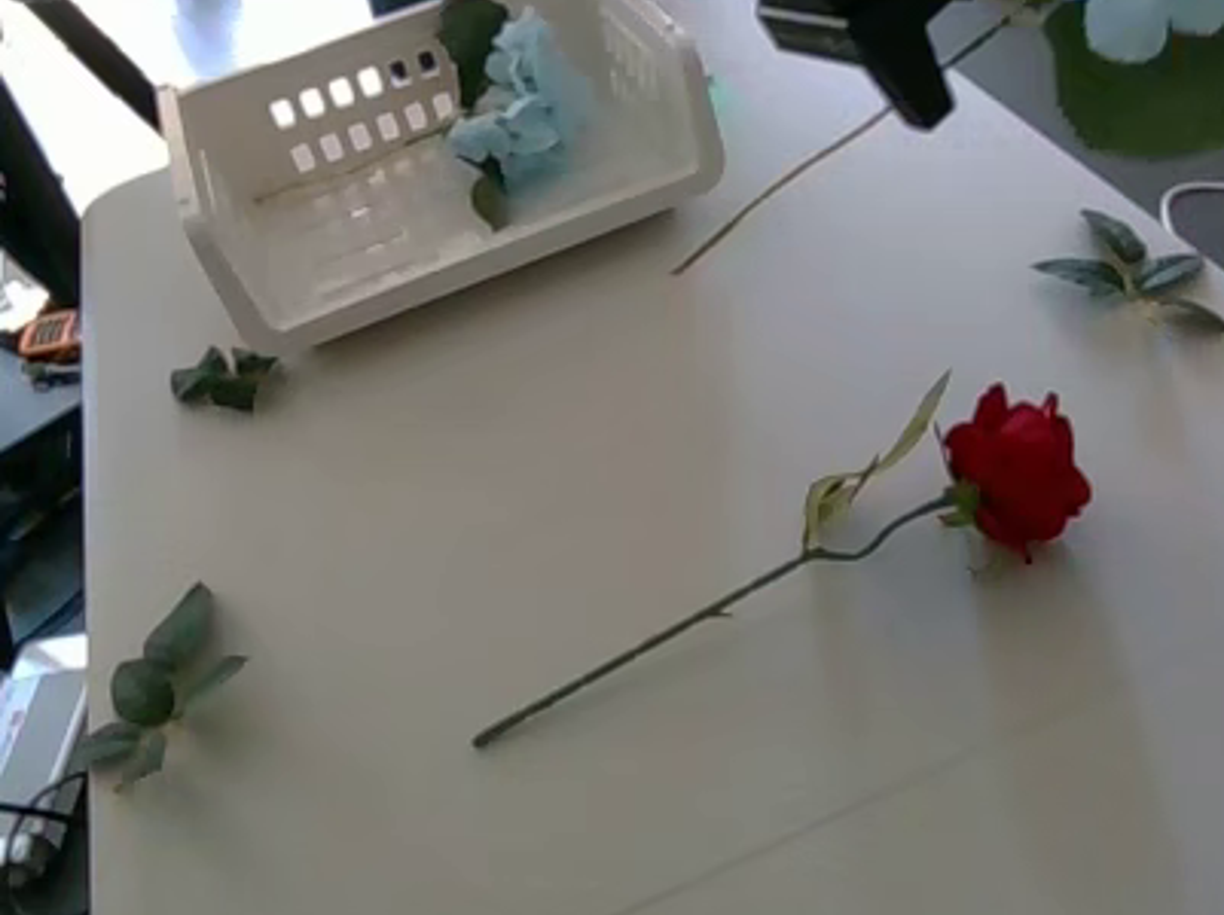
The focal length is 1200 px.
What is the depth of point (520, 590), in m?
0.669
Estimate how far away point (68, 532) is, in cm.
194.1
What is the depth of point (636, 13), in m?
0.889
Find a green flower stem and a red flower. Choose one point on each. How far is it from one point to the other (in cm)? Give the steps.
Green flower stem: pixel (932, 507), depth ≈ 63.9 cm
Red flower: pixel (1008, 474), depth ≈ 58.6 cm
Difference across the image ≈ 3.3 cm
Depth difference = 63.9 − 58.6 = 5.3 cm
Distance = √(difference across the image² + depth difference²) = √(3.3² + 5.3²) = 6.2 cm
